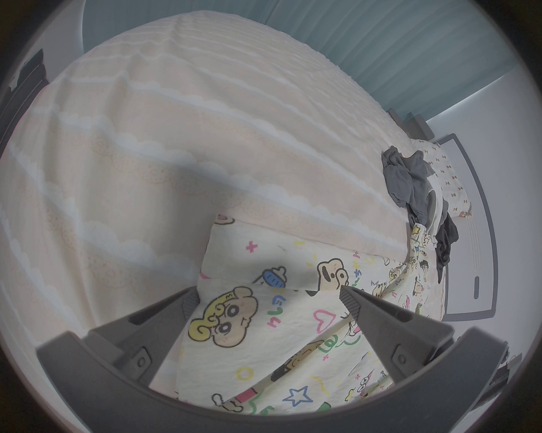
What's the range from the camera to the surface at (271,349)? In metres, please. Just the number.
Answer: 0.086
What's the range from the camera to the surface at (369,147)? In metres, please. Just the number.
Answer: 0.281
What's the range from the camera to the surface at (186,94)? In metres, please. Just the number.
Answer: 0.117
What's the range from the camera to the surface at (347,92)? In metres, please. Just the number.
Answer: 0.384
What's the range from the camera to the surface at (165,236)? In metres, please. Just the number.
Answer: 0.086
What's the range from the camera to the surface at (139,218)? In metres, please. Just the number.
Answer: 0.079
